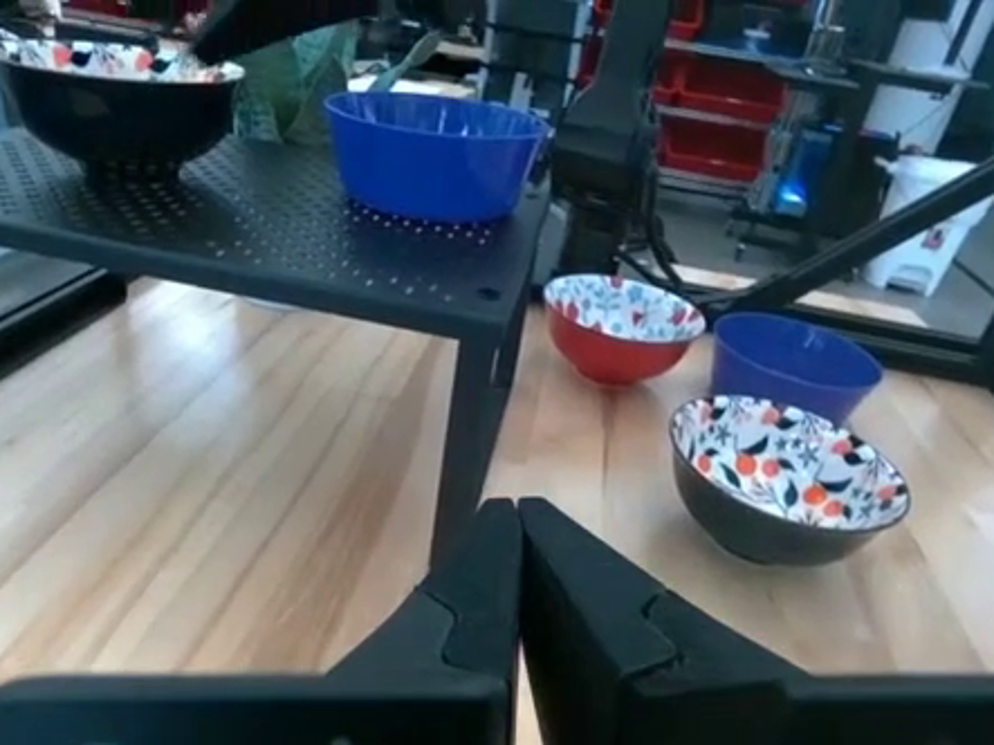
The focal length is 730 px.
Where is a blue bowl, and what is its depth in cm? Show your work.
Pixel: (436, 153)
Edges: (335, 148), (529, 168)
Size in pixels = sqrt((529 - 335)^2 + (168 - 148)^2) = 195 px
Physical size: about 9.9 cm
Distance = focal length * physical size / size in pixels = 730 * 9.9 / 195 = 37.1 cm
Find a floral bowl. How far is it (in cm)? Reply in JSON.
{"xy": [122, 104], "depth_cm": 32.3}
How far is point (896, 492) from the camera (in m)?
0.363
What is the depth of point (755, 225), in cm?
359.6
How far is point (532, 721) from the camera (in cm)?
28.4
